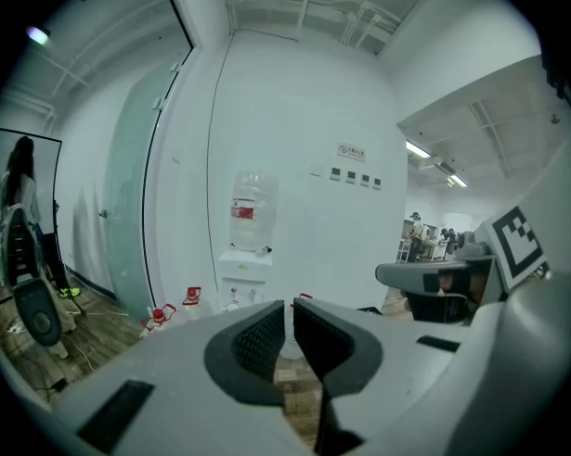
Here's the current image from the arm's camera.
**Question:** Which of these is closer to the viewer: the point at [360, 211] or the point at [283, 116]?
**Answer:** The point at [283, 116]

**Question:** Which of these is closer to the viewer: the point at [321, 145] or the point at [408, 209]?
**Answer:** The point at [321, 145]

**Question:** What's the depth of the point at [187, 238] in this frame?
**Answer:** 89.5 cm

**Question:** is the point at [194, 132] closer than 200 cm to the camera
**Answer:** Yes

**Question:** Please tell me the depth of the point at [298, 171] as seen from the camera.
**Answer:** 96.9 cm

